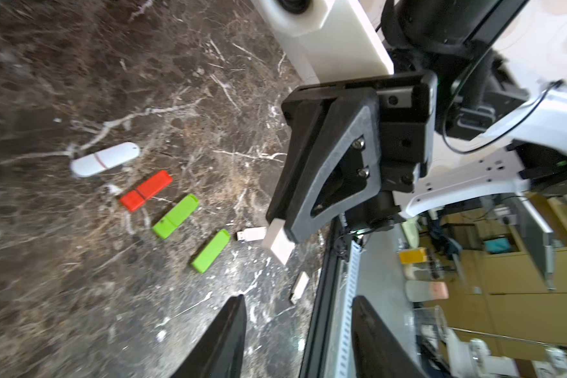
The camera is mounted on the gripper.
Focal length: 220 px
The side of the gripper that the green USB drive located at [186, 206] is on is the left.
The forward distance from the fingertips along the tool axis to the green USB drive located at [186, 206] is 0.166 m.
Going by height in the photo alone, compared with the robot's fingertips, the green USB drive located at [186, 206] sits higher.
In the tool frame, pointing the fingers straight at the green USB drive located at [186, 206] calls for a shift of 0.136 m left and 0.056 m down.
